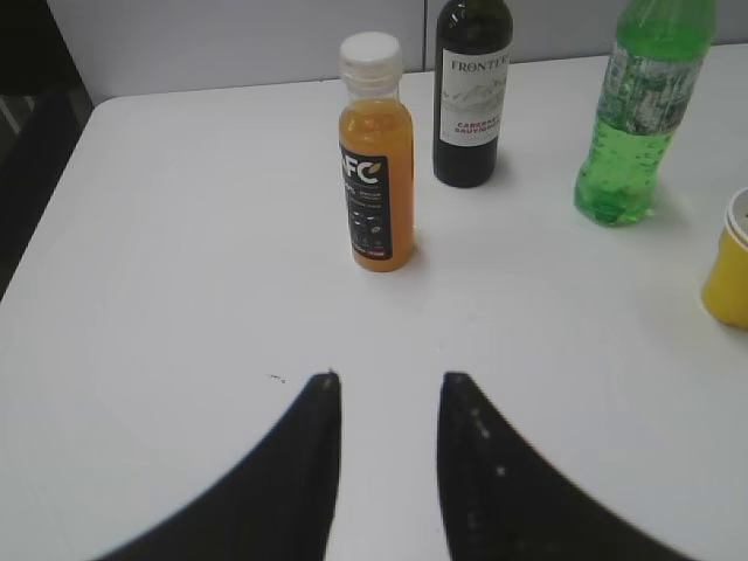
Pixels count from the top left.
If the arm swaps the places of the white cap at column 369, row 55 and the bottle at column 663, row 35, which way does the bottle at column 663, row 35 travel in the image, left or right?

left

Reading the scene left to right like a line of text, which comes first, the white cap at column 369, row 55 or the bottle at column 663, row 35?

the white cap

